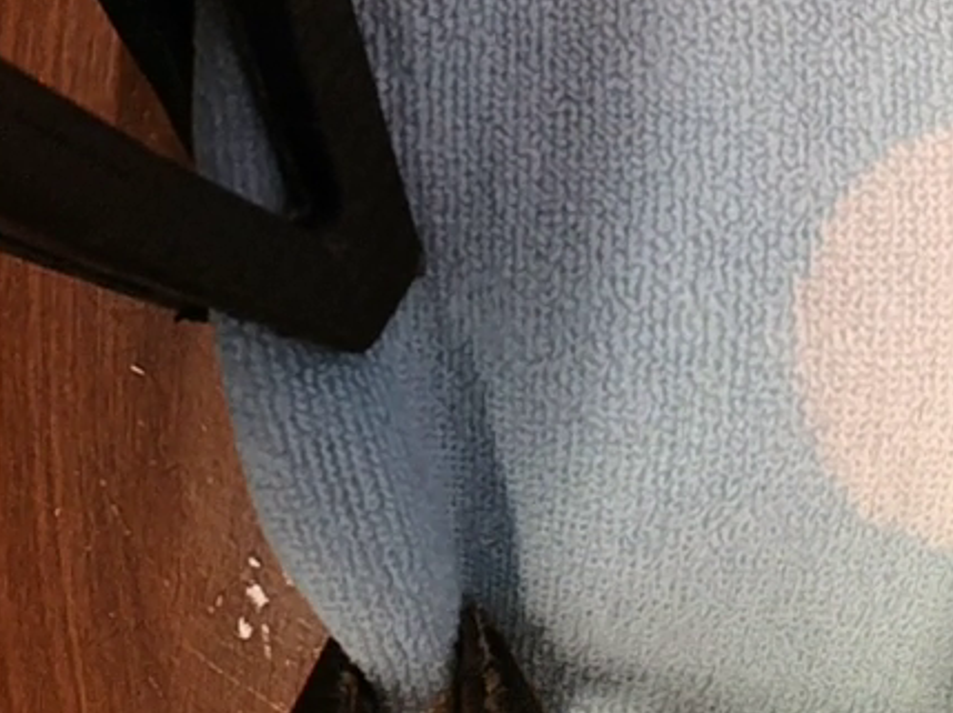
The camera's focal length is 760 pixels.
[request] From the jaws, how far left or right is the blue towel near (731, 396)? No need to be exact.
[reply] Right 3 cm.
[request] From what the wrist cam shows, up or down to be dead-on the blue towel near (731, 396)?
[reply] Up.
